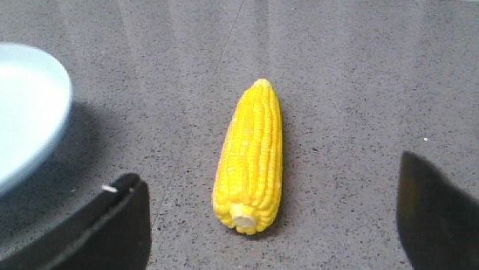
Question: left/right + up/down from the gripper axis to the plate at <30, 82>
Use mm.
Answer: left by 243 mm, then down by 81 mm

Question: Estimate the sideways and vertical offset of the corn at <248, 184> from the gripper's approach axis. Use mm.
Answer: left by 18 mm, then down by 104 mm

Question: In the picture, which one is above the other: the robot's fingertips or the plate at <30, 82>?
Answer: the plate at <30, 82>

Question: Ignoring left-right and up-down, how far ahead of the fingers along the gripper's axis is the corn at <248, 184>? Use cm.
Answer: 16.3 cm

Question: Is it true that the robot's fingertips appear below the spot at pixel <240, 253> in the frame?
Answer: no

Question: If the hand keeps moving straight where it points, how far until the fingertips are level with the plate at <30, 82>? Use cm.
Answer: 30.9 cm

